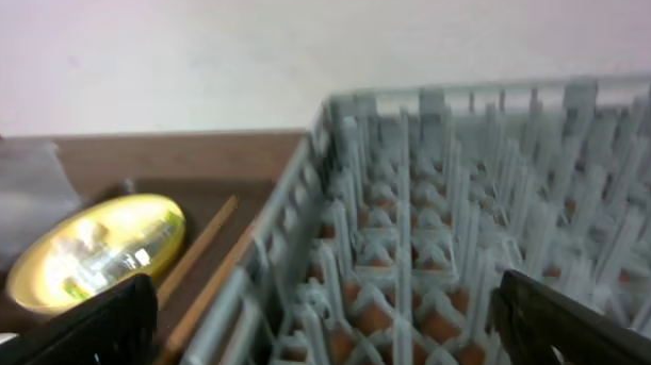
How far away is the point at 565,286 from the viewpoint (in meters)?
0.228

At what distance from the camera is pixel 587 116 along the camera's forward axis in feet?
1.385

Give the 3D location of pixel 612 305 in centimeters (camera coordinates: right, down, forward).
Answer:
(21.1, 9.1, 25.7)

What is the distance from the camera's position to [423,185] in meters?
0.426

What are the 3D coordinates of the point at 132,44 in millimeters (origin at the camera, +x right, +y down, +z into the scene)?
(-360, -258, 629)

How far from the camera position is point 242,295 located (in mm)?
229

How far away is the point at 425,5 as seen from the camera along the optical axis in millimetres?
486

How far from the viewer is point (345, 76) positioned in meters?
0.567

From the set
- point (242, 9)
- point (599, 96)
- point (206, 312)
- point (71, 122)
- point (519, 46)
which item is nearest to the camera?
point (206, 312)

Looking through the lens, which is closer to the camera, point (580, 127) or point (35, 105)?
point (580, 127)

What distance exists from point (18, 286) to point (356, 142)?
1.429 ft

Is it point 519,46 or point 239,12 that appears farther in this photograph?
point 239,12

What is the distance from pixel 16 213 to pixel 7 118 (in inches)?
18.74

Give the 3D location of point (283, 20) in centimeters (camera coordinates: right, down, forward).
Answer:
(-6.6, -25.8, 54.3)

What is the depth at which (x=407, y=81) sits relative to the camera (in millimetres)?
547

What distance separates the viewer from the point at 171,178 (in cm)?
56.2

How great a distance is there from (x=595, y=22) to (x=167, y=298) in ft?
2.019

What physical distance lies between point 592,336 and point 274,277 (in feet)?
0.781

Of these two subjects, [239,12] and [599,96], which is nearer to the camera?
[599,96]

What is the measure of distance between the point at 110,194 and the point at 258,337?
410mm

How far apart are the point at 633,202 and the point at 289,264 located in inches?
13.83

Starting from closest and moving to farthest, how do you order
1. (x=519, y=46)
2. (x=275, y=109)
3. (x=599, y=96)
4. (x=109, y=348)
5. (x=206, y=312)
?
1. (x=109, y=348)
2. (x=206, y=312)
3. (x=599, y=96)
4. (x=519, y=46)
5. (x=275, y=109)

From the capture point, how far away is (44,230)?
467mm
